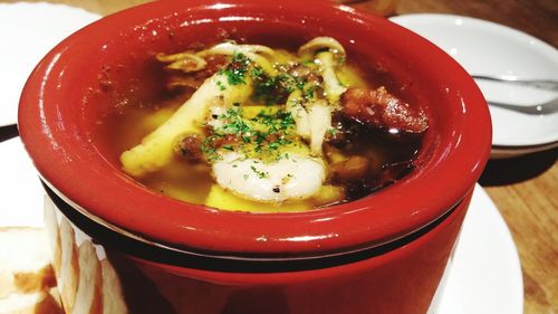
the depth at the piece of white fish @ (270, 177) (inches)?
=> 9.4 inches
the depth at the spot at pixel (142, 72) (inches)?
=> 10.9 inches
the depth at the spot at pixel (191, 134) (inches)?
=> 10.0 inches
the depth at the spot at pixel (263, 248) (inches)?
=> 7.9 inches
the depth at the spot at pixel (154, 117) (inches)?
=> 10.4 inches
Distance from the spot at pixel (263, 248) to the piece of white fish @ (270, 177) (inches)?
=> 1.6 inches
How far is it from the spot at pixel (142, 72) over to the spot at pixel (191, 134) (inches)?
=> 1.4 inches
